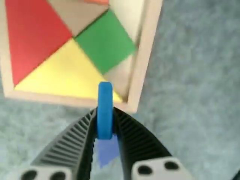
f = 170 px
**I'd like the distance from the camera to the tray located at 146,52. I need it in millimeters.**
~141 mm.

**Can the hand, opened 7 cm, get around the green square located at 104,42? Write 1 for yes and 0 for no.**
1

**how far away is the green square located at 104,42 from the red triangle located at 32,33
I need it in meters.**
~0.059 m.

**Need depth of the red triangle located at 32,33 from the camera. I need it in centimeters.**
~13.6 cm.

